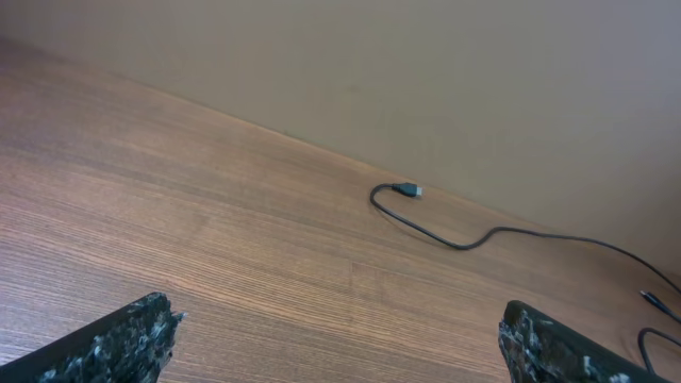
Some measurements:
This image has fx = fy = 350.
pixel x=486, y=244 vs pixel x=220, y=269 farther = pixel x=486, y=244
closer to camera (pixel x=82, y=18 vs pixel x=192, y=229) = pixel x=192, y=229
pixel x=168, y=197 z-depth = 37.0 centimetres
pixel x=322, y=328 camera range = 30.2 centimetres
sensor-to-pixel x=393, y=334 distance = 32.5 centimetres
